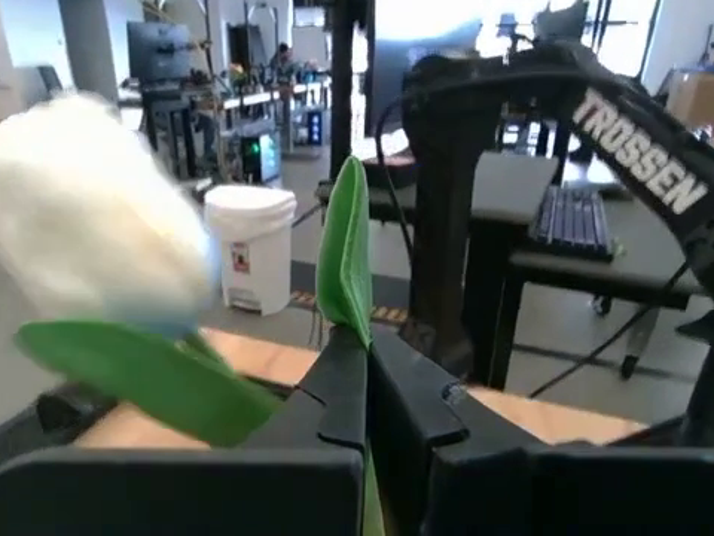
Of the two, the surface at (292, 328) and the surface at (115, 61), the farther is the surface at (115, 61).
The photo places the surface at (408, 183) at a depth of 1.021 metres.
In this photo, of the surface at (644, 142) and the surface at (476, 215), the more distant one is the surface at (476, 215).
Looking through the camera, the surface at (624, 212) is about 1.098 metres away.
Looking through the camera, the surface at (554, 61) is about 0.329 metres away.
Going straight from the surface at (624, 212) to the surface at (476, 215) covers 0.410 metres.
